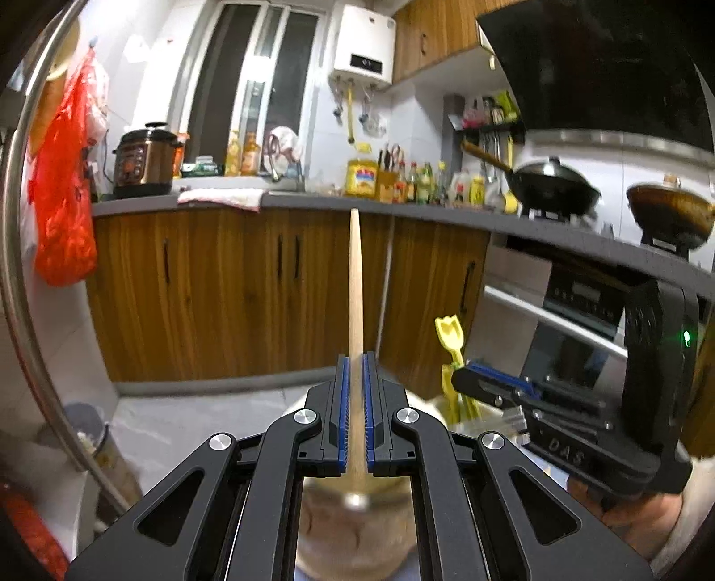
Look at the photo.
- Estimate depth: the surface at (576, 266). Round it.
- roughly 44 centimetres
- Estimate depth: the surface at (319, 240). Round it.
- roughly 96 centimetres
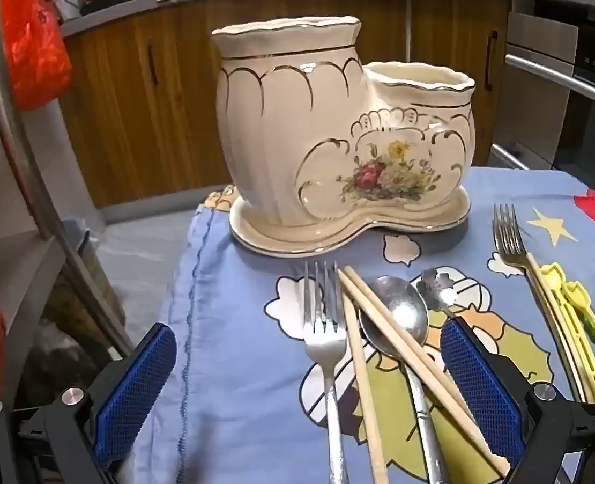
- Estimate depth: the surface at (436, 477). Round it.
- roughly 11 centimetres
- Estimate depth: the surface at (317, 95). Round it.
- roughly 15 centimetres
